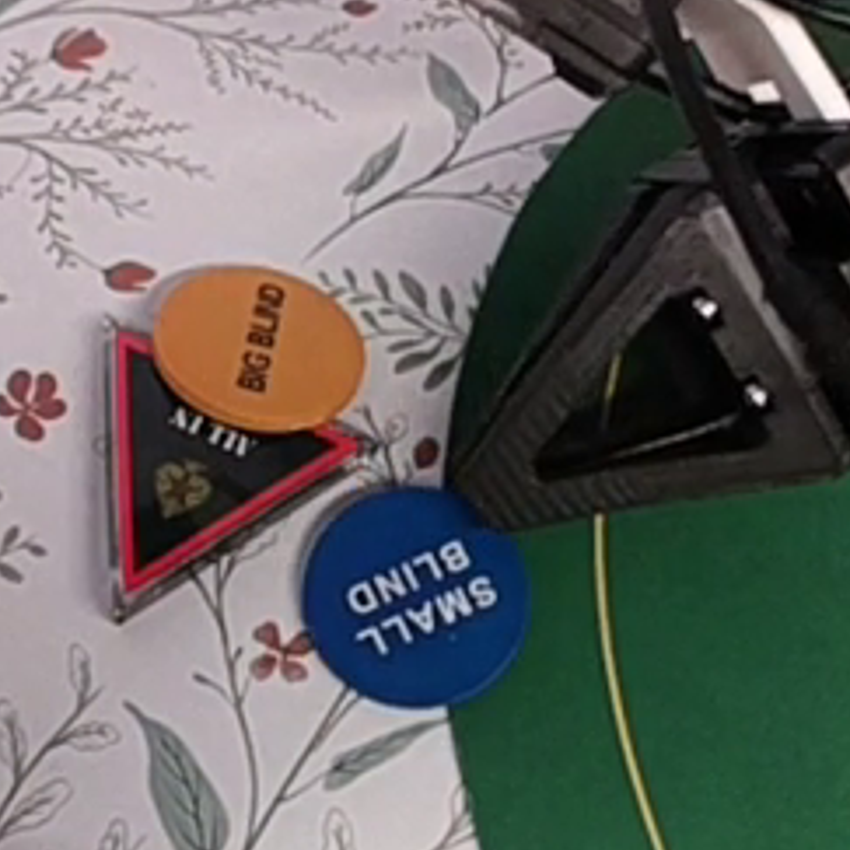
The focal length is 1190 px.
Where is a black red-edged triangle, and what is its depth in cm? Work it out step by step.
Pixel: (201, 480)
Opposite edges: (110, 472), (337, 472)
Size in pixels = 337 - 110 = 227 px
Actual size: about 4.8 cm
Distance from the camera = focal length * actual size / size in pixels = 1190 * 4.8 / 227 = 25.2 cm
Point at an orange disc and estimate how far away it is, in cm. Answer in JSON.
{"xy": [264, 355], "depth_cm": 25.0}
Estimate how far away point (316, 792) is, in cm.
23.4
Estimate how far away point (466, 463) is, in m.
0.250
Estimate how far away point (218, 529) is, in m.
0.236
